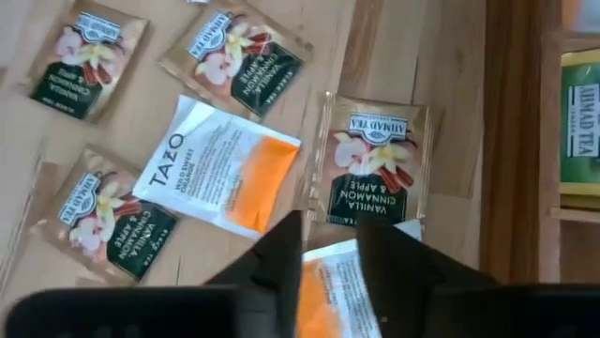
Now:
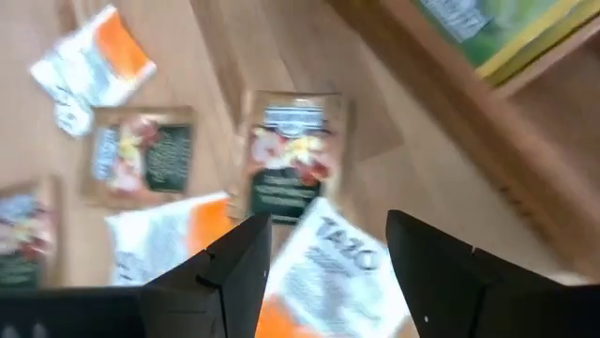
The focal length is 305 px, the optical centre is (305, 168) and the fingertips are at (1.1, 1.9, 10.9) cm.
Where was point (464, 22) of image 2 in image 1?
[585, 142]
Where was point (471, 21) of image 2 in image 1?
[590, 146]
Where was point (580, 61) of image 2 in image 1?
out of view
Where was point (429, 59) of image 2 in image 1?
[536, 152]
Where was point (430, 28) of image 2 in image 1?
[557, 129]
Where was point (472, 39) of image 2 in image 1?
[579, 160]
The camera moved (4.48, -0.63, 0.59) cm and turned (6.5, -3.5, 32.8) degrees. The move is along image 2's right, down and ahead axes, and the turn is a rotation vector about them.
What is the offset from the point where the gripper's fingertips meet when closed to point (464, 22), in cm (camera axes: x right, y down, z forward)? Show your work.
In image 1: (585, 142)
Lens distortion: small
With the camera's turn undone = (585, 142) rotated by (-6.5, 3.5, -32.8) degrees = (559, 18)
Parallax in x = 559 - 464 = 95 px
Pixels from centre = 559 - 305 = 254 px
Depth = (focal length * move right - pixels from centre * move ahead) / parallax = (305 * 4.48 - 254 * 0.59) / 95 = (1366.4 - 149.86) / 95 = 1216.54 / 95 = 12.8 cm
Right of the camera = (x - centre x) * depth / focal length = (464 - 305) * 12.8 / 305 = 6.7 cm
Down from the camera = (y - centre y) * depth / focal length = (22 - 168) * 12.8 / 305 = -6.1 cm
Offset = (right, down, depth) - fingertips = (6.7, -6.1, 12.8) - (1.1, 1.9, 10.9) = (5.6, -8.0, 1.9) cm
Would the fingertips close on that exact spot? no
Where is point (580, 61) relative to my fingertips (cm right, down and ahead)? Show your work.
In image 1: out of view, so can't triangulate
Depth ≈ 14.2 cm
Right of the camera ≈ 13.0 cm
Down from the camera ≈ -5.1 cm
Offset = (right, down, depth) - fingertips = (13.0, -5.1, 14.2) - (1.1, 1.9, 10.9) = (11.9, -7.0, 3.3) cm
Would the fingertips close on that exact spot? no
